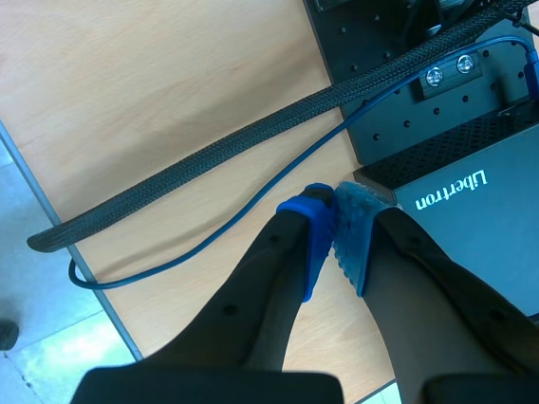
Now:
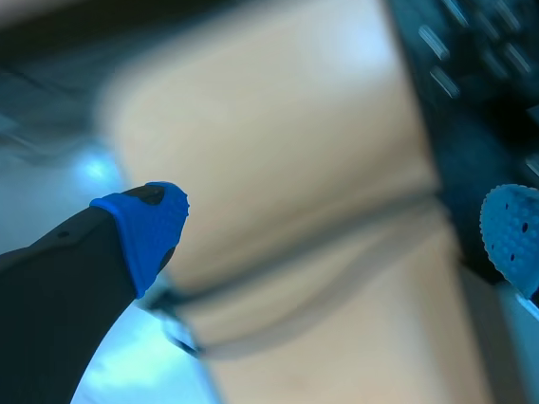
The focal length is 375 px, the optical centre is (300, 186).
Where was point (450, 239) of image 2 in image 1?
[344, 146]
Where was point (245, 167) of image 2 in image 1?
[117, 75]
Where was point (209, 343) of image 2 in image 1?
[98, 271]
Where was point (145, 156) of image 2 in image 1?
out of view
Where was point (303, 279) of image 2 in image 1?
[194, 195]
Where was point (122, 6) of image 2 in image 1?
out of view
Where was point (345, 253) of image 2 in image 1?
[237, 166]
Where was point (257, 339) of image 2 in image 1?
[151, 263]
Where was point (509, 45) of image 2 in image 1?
out of view
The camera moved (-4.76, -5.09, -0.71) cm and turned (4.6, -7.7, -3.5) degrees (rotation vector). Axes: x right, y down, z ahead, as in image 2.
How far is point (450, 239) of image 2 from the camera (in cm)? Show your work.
Match in image 1: (344, 146)
Lens distortion: small
Without the rotation = (344, 146) rotated by (-4.6, 7.7, 3.5) degrees = (397, 180)
Disparity in y = 180 - 239 = -59 px
Pixels from centre = 180 - 186 = -6 px
Depth = (focal length * move down - pixels from centre * move ahead) / disparity = (375 * (-5.09) - (-6) * (-0.71)) / (-59) = (-1908.75 - 4.26) / (-59) = -1913.01 / (-59) = 32.4 cm
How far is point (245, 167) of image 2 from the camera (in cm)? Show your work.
Match in image 1: (117, 75)
Lens distortion: small
Without the rotation = (117, 75) rotated by (-4.6, 7.7, 3.5) degrees = (184, 103)
Disparity in y = 103 - 167 = -64 px
Pixels from centre = 103 - 186 = -83 px
Depth = (focal length * move down - pixels from centre * move ahead) / disparity = (375 * (-5.09) - (-83) * (-0.71)) / (-64) = (-1908.75 - 58.93) / (-64) = -1967.68 / (-64) = 30.7 cm
